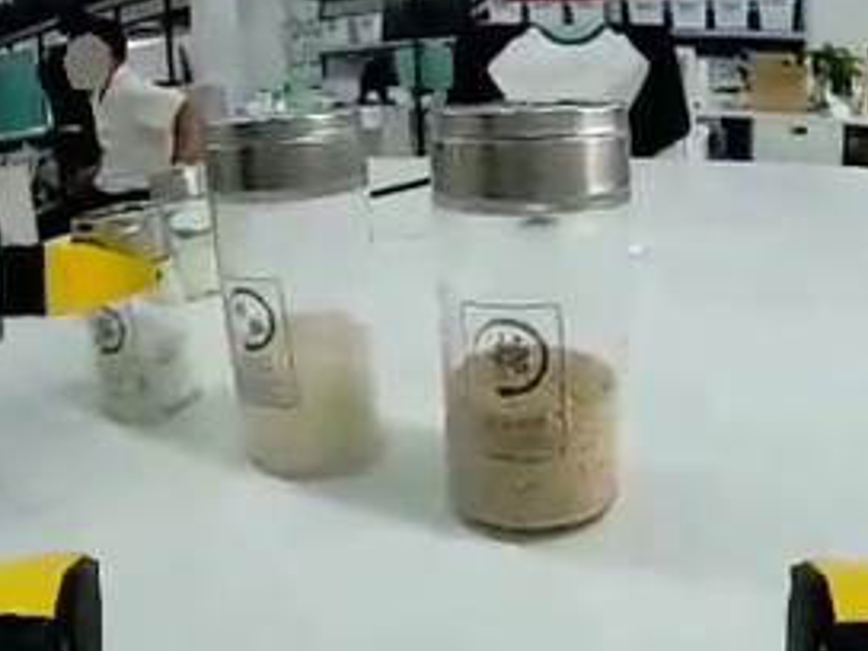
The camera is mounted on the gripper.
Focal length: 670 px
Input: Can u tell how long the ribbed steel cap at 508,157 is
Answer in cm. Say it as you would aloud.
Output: five centimetres
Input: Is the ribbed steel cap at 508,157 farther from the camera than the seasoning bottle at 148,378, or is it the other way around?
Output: the seasoning bottle
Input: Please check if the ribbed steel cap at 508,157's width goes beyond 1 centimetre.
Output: yes
